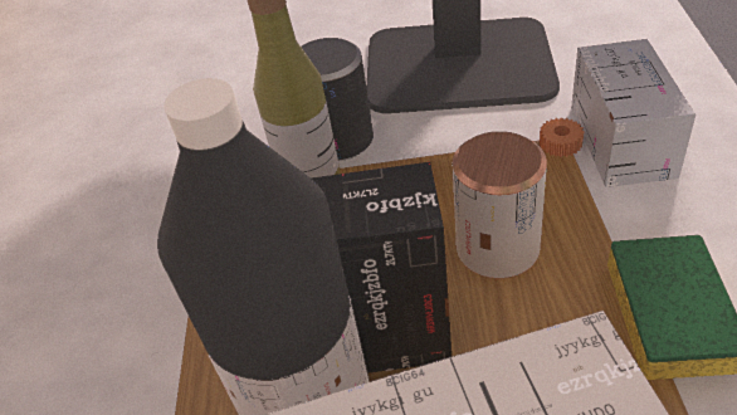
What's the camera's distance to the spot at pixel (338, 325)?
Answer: 38.6 cm or so.
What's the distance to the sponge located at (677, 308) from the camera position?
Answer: Depth: 52.2 cm.
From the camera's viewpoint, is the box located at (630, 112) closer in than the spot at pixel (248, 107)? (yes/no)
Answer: yes
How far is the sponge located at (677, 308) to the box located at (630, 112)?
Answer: Approximately 18.7 cm.
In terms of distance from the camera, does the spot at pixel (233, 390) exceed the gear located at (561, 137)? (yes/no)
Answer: no
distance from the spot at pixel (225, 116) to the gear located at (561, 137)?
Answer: Straight line: 47.4 cm.
